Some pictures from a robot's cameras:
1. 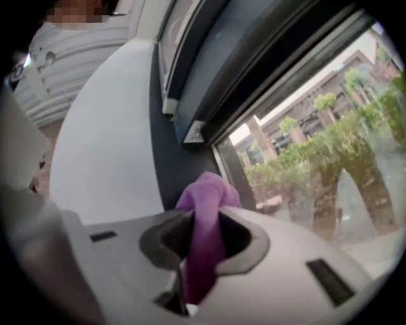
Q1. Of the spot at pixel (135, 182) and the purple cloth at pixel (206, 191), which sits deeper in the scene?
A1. the spot at pixel (135, 182)

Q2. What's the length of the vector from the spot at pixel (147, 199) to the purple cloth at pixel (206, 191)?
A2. 116 millimetres

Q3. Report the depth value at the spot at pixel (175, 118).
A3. 167 millimetres

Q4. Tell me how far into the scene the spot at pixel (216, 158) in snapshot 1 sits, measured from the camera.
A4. 195 millimetres

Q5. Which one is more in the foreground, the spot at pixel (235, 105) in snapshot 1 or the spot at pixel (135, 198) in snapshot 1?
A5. the spot at pixel (235, 105) in snapshot 1

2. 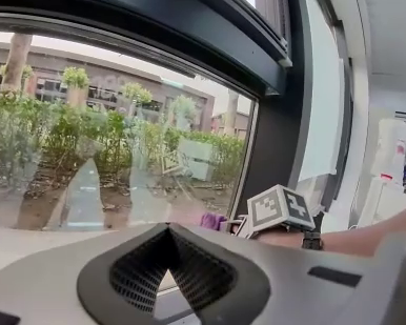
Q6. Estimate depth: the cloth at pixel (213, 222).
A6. 372 millimetres

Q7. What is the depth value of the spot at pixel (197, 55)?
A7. 224 millimetres

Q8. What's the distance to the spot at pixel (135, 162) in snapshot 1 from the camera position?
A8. 164 millimetres

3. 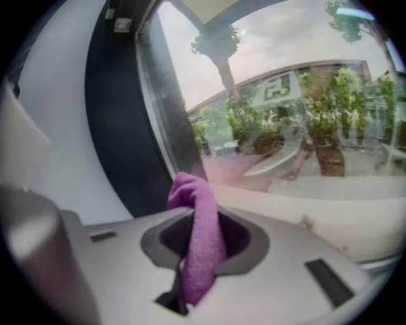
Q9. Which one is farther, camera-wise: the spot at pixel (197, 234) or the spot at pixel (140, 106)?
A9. the spot at pixel (140, 106)

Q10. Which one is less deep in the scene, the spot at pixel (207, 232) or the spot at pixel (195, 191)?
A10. the spot at pixel (207, 232)

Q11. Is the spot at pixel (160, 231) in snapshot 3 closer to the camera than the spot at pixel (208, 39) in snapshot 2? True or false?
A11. true

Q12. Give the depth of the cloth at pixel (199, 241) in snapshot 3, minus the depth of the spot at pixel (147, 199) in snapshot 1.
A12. -81 millimetres

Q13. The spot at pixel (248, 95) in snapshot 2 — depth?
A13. 379 millimetres

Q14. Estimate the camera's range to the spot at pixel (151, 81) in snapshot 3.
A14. 164 millimetres

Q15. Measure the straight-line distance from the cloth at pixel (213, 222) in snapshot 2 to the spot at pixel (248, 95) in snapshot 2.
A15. 319 millimetres

